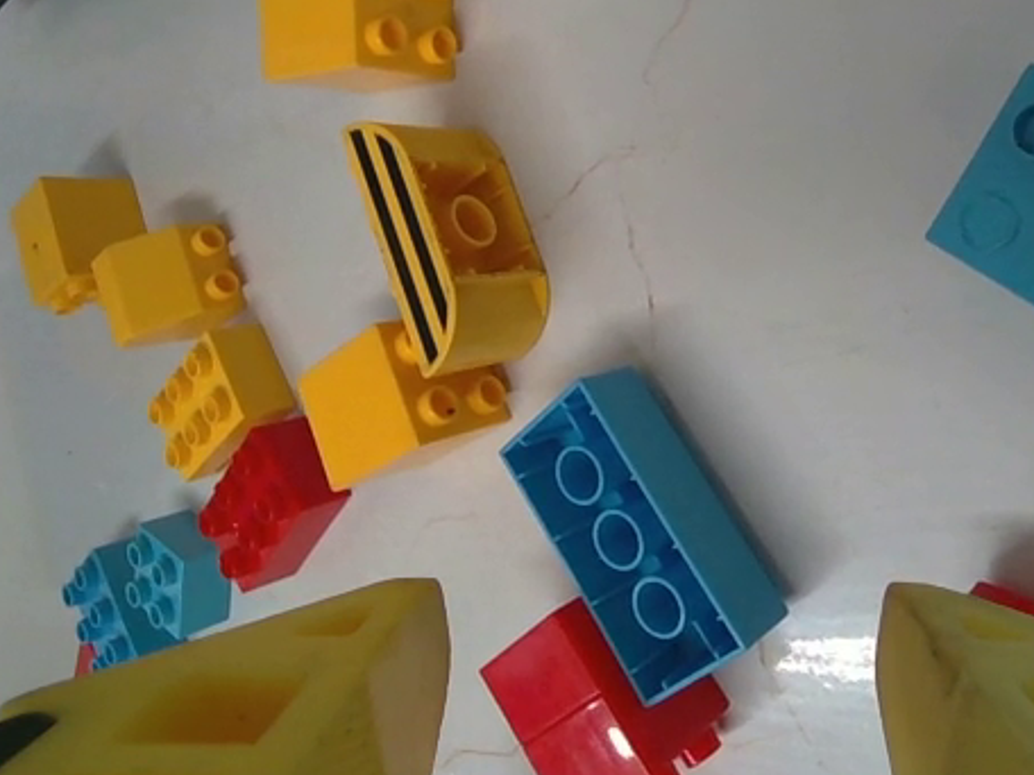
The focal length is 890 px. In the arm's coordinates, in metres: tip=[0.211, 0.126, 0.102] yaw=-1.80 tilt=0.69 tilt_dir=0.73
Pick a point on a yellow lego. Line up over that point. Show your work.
Yellow lego: pixel (354, 5)
Spot straight below the gripper: (935, 446)
Offset right in the picture ≈ -0.126 m
Offset up in the picture ≈ 0.093 m
Picture right, in the arm's axes = (cos(yaw), sin(yaw)) = (cos(-1.80), sin(-1.80)) = (-0.227, -0.974)
Picture up, in the arm's axes = (-sin(yaw), cos(yaw)) = (0.974, -0.227)
Move = offset right × picture right + offset up × picture up = -0.126 × (-0.227, -0.974) + 0.093 × (0.974, -0.227) = (0.119, 0.102) m
Goal = tip + move = (0.211, 0.126) + (0.119, 0.102) = (0.330, 0.228) m
Distance to move = √(0.119² + 0.102²) = 0.157 m
Lined up before moving (within 0.02 m)? 0.157 ≥ 0.02, so no
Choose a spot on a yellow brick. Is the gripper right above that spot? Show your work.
Yellow brick: pixel (230, 386)
Spot straight below the gripper: (935, 446)
Offset right in the picture ≈ -0.212 m
Offset up in the picture ≈ -0.008 m (as if seen from straight overhead; perspective puts the point's pixel above the landing spot)
Picture right, in the arm's axes = (cos(yaw), sin(yaw)) = (cos(-1.80), sin(-1.80)) = (-0.227, -0.974)
Picture up, in the arm's axes = (-sin(yaw), cos(yaw)) = (0.974, -0.227)
Move = offset right × picture right + offset up × picture up = -0.212 × (-0.227, -0.974) + (-0.008) × (0.974, -0.227) = (0.040, 0.208) m
Goal = tip + move = (0.211, 0.126) + (0.040, 0.208) = (0.251, 0.334) m
Distance to move = √(0.040² + 0.208²) = 0.212 m
Lined up (within 0.02 m)? 0.212 ≥ 0.02, so no
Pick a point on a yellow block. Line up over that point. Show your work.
Yellow block: pixel (370, 406)
Spot straight below the gripper: (935, 446)
Offset right in the picture ≈ -0.127 m
Offset up in the picture ≈ -0.002 m
Picture right, in the arm's axes = (cos(yaw), sin(yaw)) = (cos(-1.80), sin(-1.80)) = (-0.227, -0.974)
Picture up, in the arm's axes = (-sin(yaw), cos(yaw)) = (0.974, -0.227)
Move = offset right × picture right + offset up × picture up = -0.127 × (-0.227, -0.974) + (-0.002) × (0.974, -0.227) = (0.027, 0.124) m
Goal = tip + move = (0.211, 0.126) + (0.027, 0.124) = (0.238, 0.250) m
Distance to move = √(0.027² + 0.124²) = 0.127 m
Lined up before moving (within 0.02 m)? 0.127 ≥ 0.02, so no
